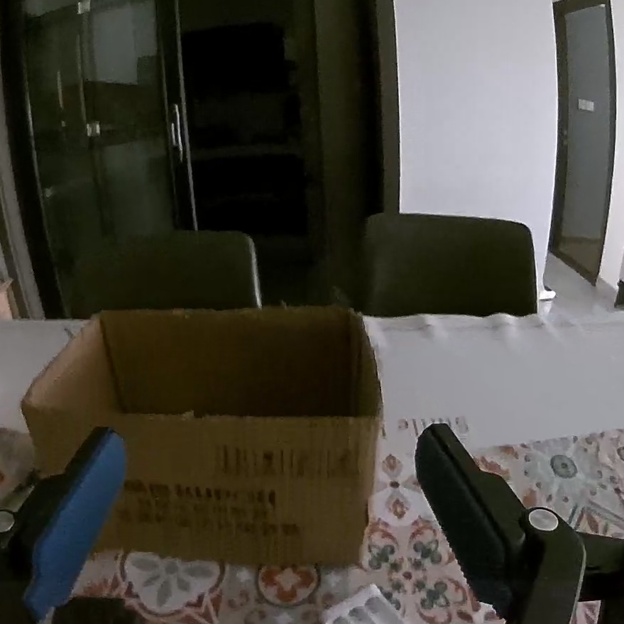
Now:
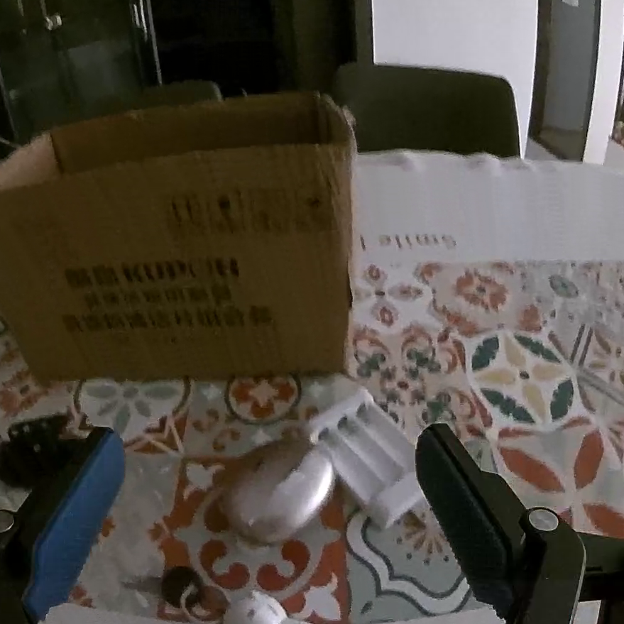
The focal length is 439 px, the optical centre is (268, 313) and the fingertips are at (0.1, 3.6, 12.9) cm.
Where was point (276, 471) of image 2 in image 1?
out of view
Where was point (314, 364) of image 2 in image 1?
[332, 559]
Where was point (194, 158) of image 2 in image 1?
[245, 422]
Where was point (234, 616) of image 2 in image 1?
out of view
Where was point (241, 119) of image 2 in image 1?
[281, 330]
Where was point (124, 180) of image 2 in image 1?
[183, 428]
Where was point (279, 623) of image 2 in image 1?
out of view
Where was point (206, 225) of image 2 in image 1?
[252, 469]
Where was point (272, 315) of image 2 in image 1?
[300, 530]
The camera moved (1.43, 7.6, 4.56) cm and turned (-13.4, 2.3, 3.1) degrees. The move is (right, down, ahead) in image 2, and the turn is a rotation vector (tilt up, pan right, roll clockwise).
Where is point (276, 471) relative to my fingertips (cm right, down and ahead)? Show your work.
In image 1: out of view, so can't triangulate
Estimated depth: about 20.2 cm
Right of the camera: about 0.4 cm
Down from the camera: about 7.6 cm
From the fingertips = (right, down, depth) - fingertips = (0.4, 7.6, 20.2) - (0.1, 3.6, 12.9) = (0.3, 4.0, 7.3) cm
Between the fingers? no
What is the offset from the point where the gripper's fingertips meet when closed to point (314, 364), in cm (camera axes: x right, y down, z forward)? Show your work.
In image 1: (332, 559)
Lens distortion: too large to triangulate
Estimated depth: about 27.5 cm
Right of the camera = (x - centre x) * depth / focal length = (314 - 268) * 27.5 / 439 = 2.9 cm
Down from the camera = (y - centre y) * depth / focal length = (364 - 313) * 27.5 / 439 = 3.2 cm
From the fingertips = (right, down, depth) - fingertips = (2.9, 3.2, 27.5) - (0.1, 3.6, 12.9) = (2.8, -0.4, 14.6) cm
Between the fingers? no
